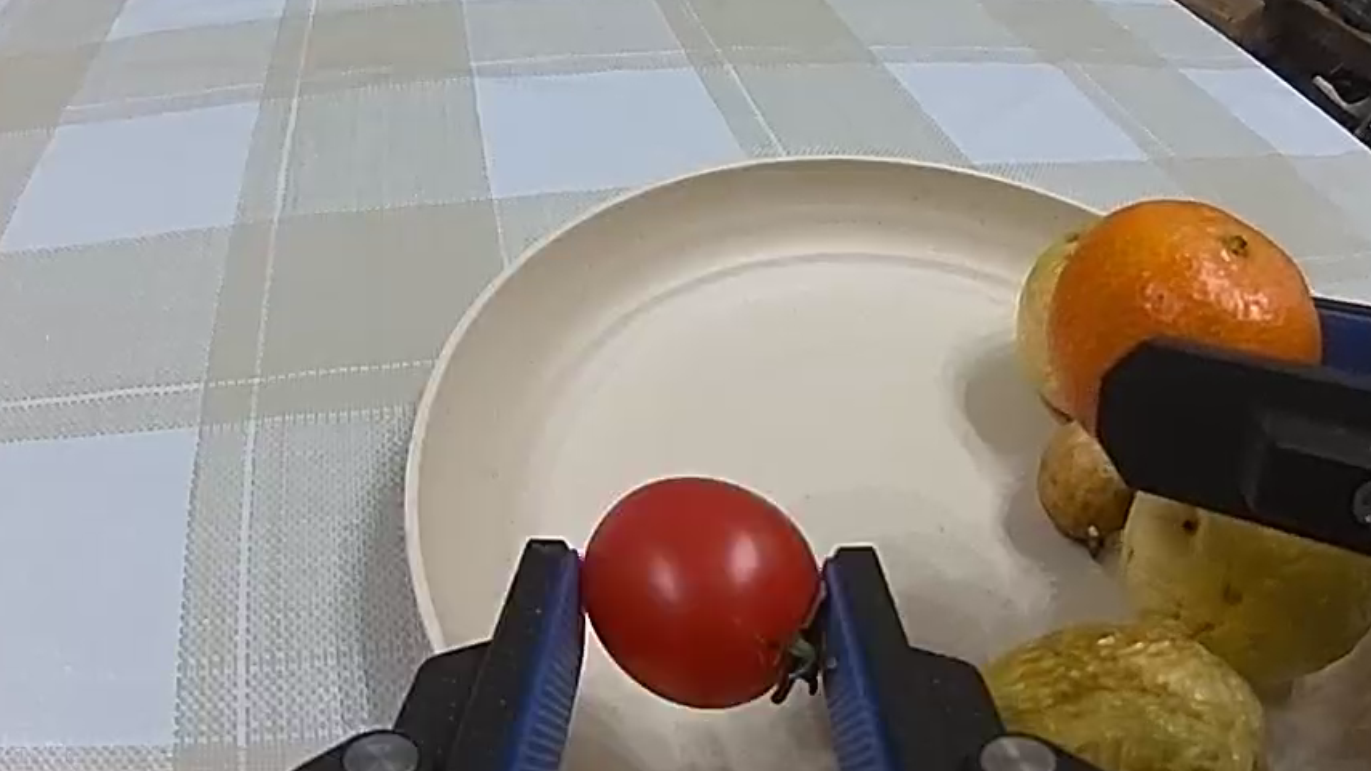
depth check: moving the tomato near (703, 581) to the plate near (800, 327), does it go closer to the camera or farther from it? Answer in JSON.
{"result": "farther"}
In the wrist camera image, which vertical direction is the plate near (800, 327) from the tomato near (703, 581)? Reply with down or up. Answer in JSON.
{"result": "up"}
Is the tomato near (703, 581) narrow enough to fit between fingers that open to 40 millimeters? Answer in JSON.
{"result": true}
